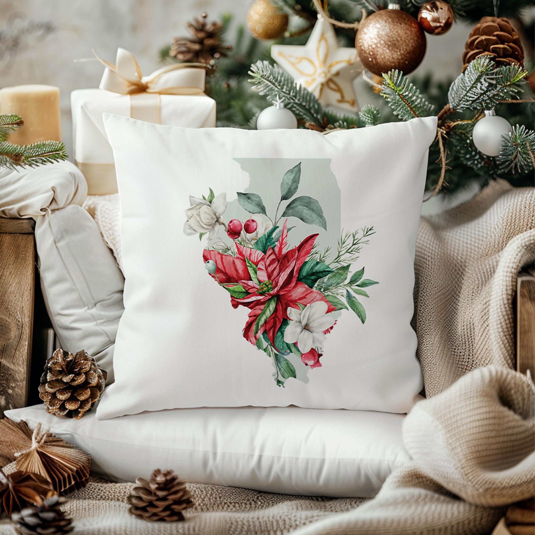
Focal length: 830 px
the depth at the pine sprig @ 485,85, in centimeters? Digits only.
112.3
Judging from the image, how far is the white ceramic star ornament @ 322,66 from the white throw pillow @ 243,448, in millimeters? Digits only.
673
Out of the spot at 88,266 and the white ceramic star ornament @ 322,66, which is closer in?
spot at 88,266
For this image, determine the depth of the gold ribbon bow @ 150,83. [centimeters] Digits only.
131.2
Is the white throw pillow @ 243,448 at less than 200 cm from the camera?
yes
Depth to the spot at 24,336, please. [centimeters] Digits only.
112.9
